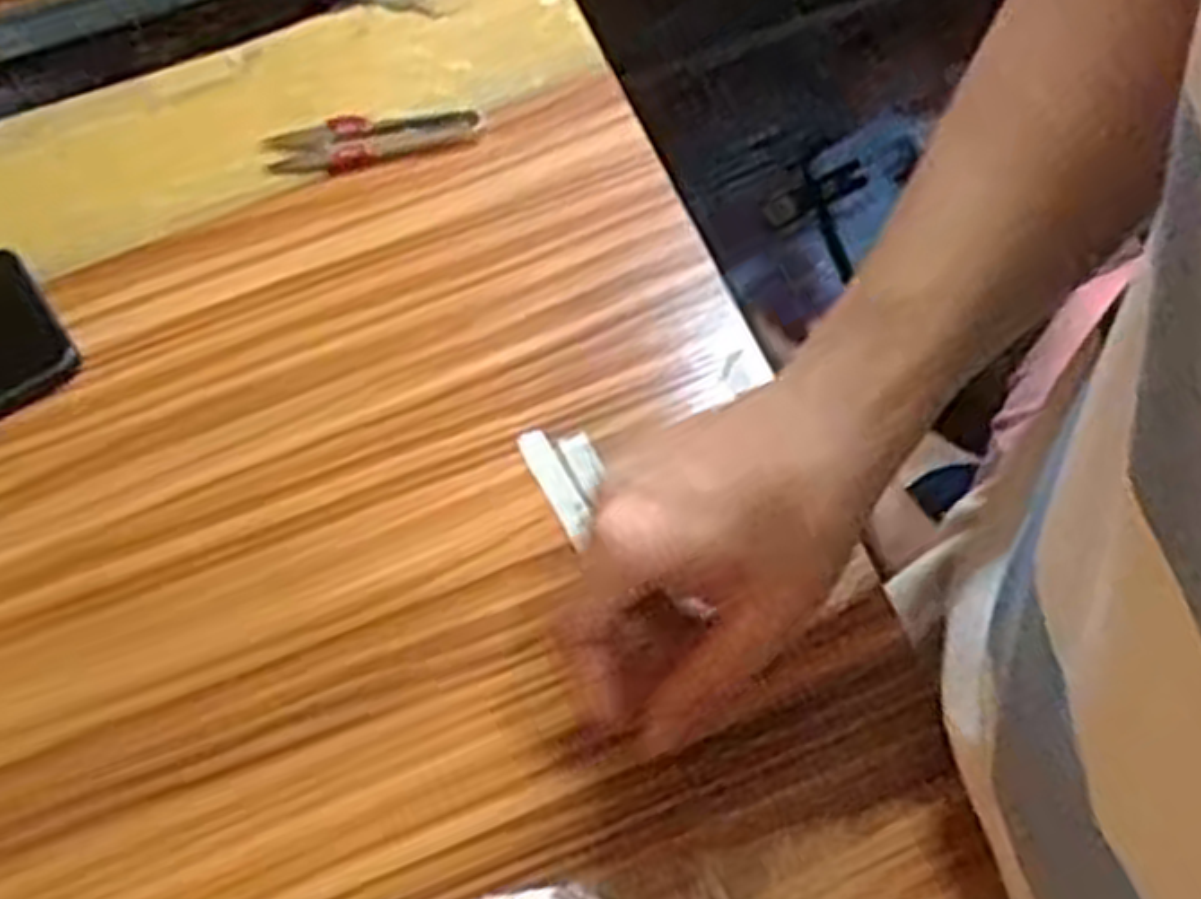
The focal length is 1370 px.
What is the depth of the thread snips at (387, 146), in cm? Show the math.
Edge pixels: (266, 166), (479, 114)
Real size: about 10.6 cm
Apparent size = sqrt((479 - 266)^2 + (166 - 114)^2) = 219 px
Distance = focal length * real size / apparent size = 1370 * 10.6 / 219 = 66.3 cm
